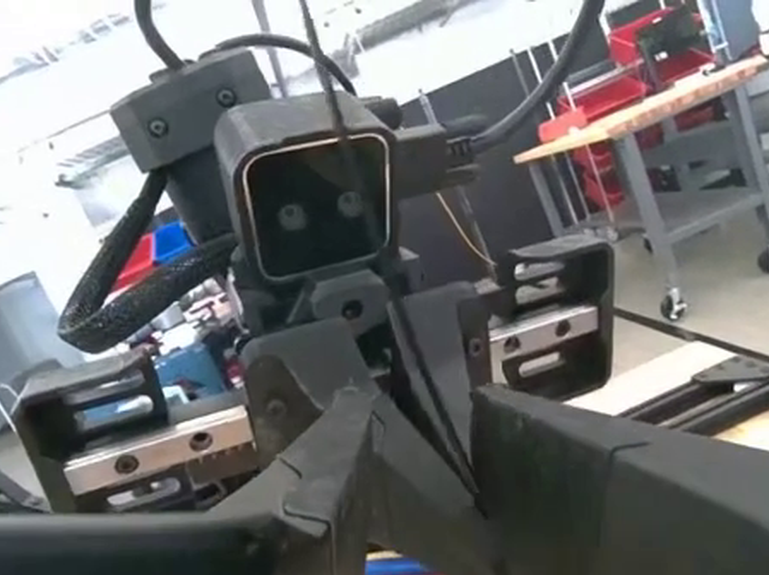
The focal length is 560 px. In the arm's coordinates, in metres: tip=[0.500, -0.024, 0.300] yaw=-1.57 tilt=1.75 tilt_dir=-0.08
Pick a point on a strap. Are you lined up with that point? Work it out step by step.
Strap: at (434, 403)
Where the gripper would land if it went straight down: (460, 492)
Error right in the image ~ 0.002 m
Error up in the image ~ 0.025 m
Image right, in the arm's axes = (cos(yaw), sin(yaw)) = (cos(-1.57), sin(-1.57)) = (0.001, -1.000)
Image up, in the arm's axes = (-sin(yaw), cos(yaw)) = (1.000, 0.001)
Move = error right * image right + error up * image up = 0.002 * (0.001, -1.000) + 0.025 * (1.000, 0.001) = (0.025, -0.002) m
New position = tip + move = (0.500, -0.024) + (0.025, -0.002) = (0.525, -0.026) m
Distance to move = sqrt(0.025**2 + (-0.002)**2) = 0.025 m
Lined up (within 0.02 m)? 0.025 >= 0.02, so no
